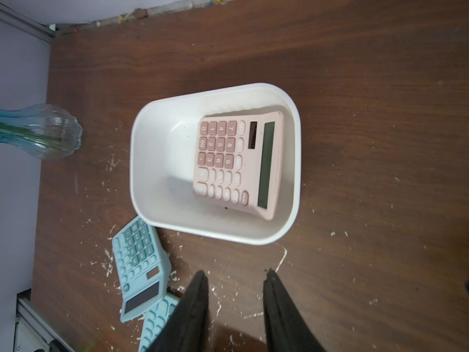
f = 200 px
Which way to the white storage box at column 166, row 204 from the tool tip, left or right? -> Left.
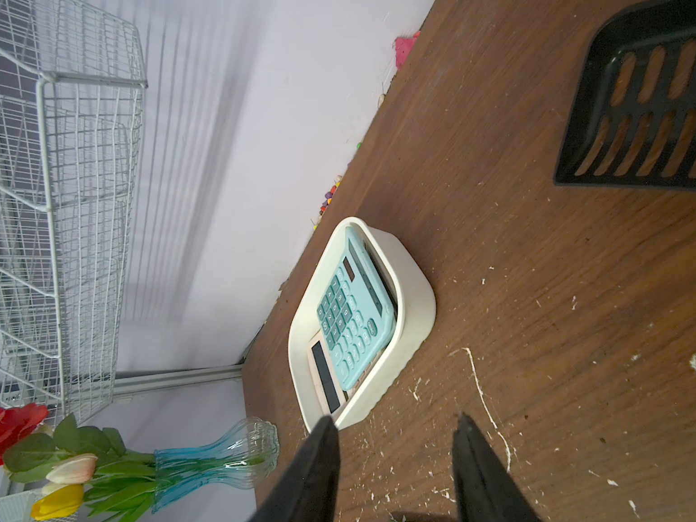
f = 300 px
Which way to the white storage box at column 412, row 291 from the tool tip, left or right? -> Right.
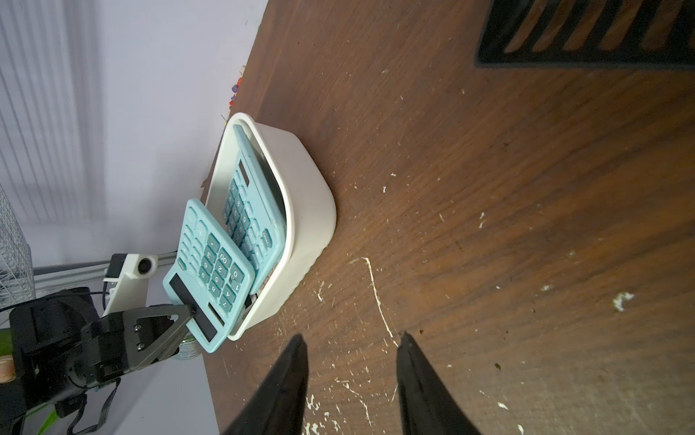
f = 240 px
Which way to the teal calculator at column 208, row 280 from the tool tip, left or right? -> Left.
